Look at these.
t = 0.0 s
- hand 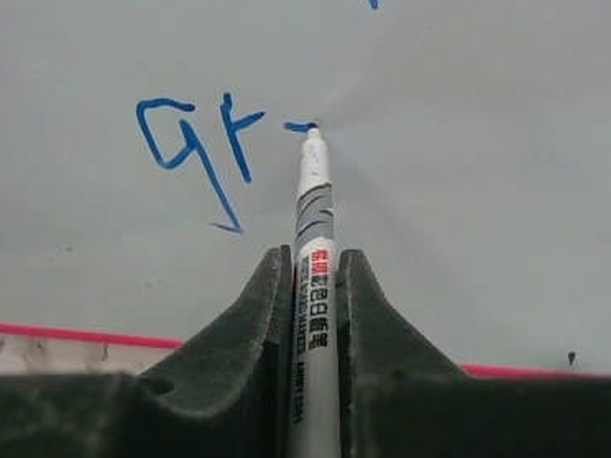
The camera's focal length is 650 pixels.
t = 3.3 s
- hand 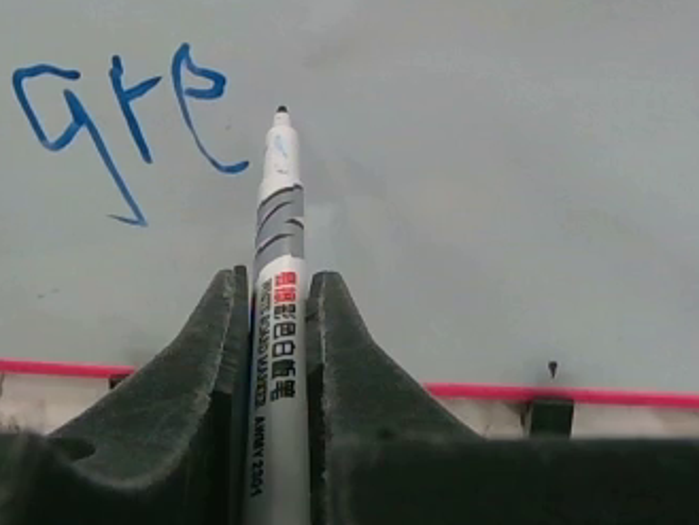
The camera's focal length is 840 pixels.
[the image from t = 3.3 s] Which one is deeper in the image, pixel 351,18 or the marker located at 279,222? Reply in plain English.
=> Farther: pixel 351,18
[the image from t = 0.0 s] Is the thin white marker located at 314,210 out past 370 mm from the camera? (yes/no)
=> no
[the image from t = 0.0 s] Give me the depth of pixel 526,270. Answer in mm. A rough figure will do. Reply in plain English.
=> Close to 223 mm.
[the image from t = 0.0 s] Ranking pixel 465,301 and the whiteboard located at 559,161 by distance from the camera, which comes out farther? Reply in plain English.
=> It's pixel 465,301.
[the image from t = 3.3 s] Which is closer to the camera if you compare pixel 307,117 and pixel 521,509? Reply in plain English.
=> Pixel 521,509, by the look of it.
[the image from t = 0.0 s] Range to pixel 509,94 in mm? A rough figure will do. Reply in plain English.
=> It's about 183 mm away.
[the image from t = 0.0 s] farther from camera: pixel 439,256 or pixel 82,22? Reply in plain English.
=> That would be pixel 439,256.
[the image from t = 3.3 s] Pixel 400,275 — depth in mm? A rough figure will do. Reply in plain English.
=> Roughly 253 mm from the viewpoint.
